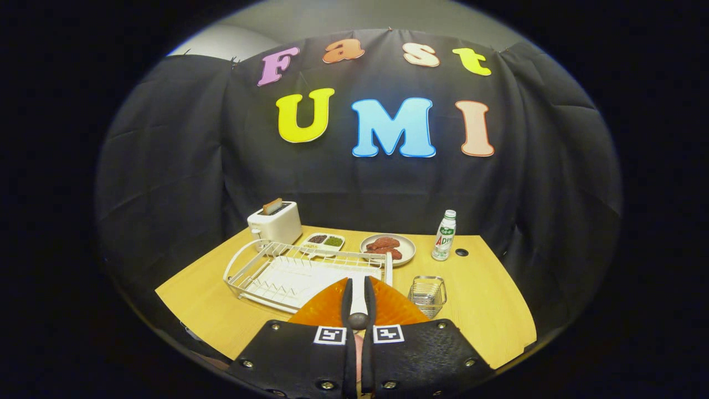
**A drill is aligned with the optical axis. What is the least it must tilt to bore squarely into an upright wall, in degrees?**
Approximately 15 deg

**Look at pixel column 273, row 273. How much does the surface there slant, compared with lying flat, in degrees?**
Approximately 4 deg

